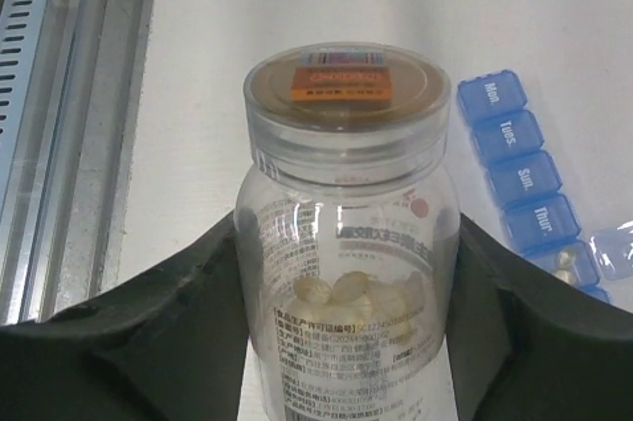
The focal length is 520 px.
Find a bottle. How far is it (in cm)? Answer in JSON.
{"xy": [346, 260], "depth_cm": 9.6}
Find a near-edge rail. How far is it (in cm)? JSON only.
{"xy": [21, 101], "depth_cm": 37.6}
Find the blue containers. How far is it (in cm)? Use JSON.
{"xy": [521, 174], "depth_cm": 30.9}
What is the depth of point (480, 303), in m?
0.100
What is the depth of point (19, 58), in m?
0.389
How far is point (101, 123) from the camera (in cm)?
36.5
